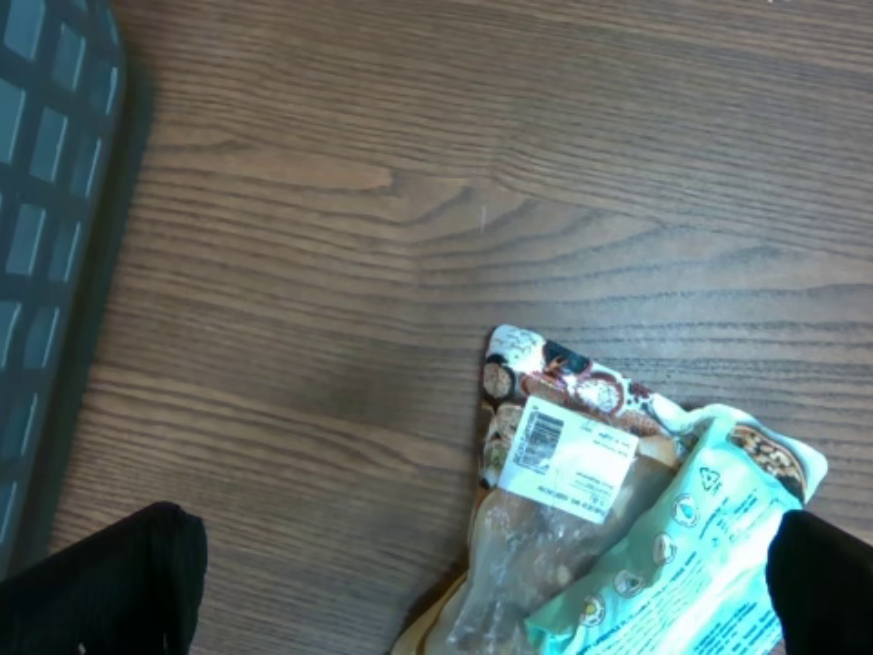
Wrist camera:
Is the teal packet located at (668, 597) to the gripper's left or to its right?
right
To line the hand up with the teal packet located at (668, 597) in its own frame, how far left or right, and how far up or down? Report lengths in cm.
7.2 cm to the right, then 11.6 cm down
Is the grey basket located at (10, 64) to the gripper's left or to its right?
left
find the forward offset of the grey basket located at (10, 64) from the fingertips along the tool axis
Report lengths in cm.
13.6 cm
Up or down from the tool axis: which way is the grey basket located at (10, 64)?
up
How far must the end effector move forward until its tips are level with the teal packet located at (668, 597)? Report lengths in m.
0.084 m
